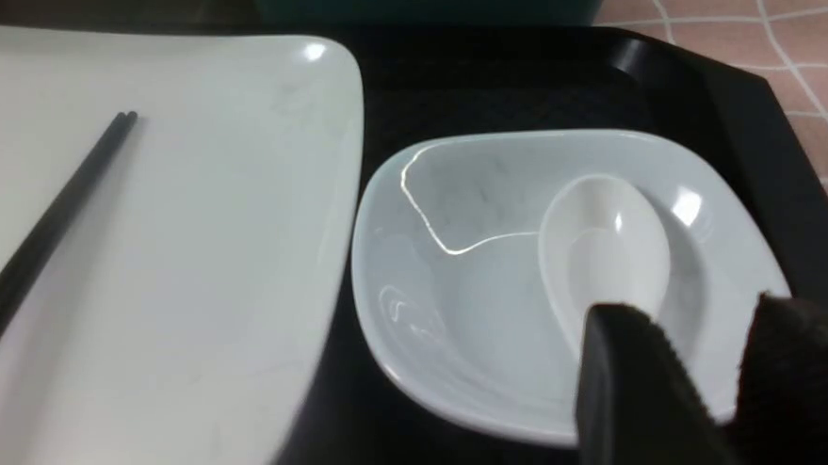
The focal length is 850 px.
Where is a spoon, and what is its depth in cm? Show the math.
Position in the image: (603, 245)
Endpoints: (542, 279), (663, 227)
Size in pixels = sqrt((663 - 542)**2 + (279 - 227)**2) = 132 px
Physical size ~ 4.4 cm
Distance = focal length * physical size / size in pixels = 850 * 4.4 / 132 = 28.3 cm
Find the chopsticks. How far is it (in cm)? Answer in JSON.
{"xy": [18, 277], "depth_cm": 30.8}
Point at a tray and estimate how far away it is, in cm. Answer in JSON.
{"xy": [518, 79], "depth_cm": 39.9}
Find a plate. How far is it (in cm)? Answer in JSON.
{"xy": [188, 211], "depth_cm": 32.9}
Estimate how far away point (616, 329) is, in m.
0.10
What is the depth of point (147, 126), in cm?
36.9
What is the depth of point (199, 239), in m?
0.32
